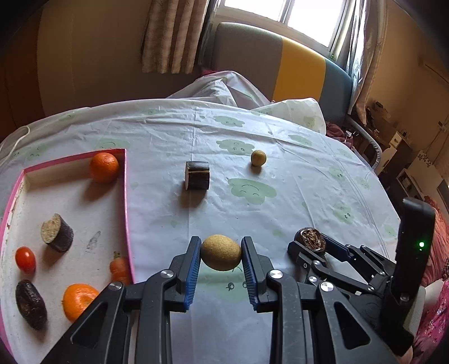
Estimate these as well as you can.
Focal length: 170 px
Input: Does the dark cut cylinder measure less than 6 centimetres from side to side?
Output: yes
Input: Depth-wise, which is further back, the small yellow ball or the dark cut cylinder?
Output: the small yellow ball
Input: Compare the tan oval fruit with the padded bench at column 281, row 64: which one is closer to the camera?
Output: the tan oval fruit
